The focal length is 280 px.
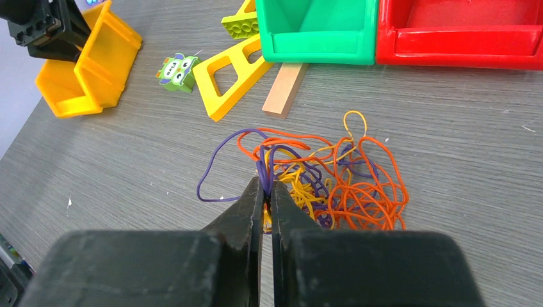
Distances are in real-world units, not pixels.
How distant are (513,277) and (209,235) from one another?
0.728 ft

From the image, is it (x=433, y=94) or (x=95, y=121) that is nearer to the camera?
(x=433, y=94)

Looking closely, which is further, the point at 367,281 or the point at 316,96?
the point at 316,96

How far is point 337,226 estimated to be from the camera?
21.5 centimetres

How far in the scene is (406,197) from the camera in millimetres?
214

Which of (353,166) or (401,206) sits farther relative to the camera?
(353,166)

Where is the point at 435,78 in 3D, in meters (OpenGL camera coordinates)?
(0.144, 0.068, -0.244)

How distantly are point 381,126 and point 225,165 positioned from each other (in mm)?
167

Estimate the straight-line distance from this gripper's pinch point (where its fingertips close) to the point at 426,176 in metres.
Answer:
0.141

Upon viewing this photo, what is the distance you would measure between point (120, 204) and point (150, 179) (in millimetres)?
55

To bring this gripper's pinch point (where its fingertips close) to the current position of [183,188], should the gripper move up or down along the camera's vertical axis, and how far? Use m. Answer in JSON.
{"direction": "down", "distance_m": 0.024}

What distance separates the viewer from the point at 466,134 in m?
0.216

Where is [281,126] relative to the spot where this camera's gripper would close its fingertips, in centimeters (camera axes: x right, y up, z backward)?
(1.2, 4.6, -14.6)

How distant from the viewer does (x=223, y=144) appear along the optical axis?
317mm

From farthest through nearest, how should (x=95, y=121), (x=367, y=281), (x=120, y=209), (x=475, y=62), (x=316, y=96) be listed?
(x=95, y=121) → (x=120, y=209) → (x=316, y=96) → (x=475, y=62) → (x=367, y=281)

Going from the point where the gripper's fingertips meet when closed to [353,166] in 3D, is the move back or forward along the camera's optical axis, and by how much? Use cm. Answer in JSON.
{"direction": "forward", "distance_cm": 9.3}

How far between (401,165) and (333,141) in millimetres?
64

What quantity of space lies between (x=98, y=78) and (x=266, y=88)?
276mm

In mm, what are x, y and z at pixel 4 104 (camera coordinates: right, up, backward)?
(-599, 111, -613)

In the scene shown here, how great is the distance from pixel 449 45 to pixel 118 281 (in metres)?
0.254

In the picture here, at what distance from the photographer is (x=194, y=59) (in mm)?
381

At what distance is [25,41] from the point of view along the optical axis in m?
0.390

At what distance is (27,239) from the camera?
0.424 m

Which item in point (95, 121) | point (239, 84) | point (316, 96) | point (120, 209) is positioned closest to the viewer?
point (316, 96)

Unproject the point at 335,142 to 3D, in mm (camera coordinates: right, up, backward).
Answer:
(59, 11, -262)

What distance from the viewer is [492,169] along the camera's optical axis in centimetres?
20.0

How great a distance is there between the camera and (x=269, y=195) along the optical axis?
13.0 centimetres
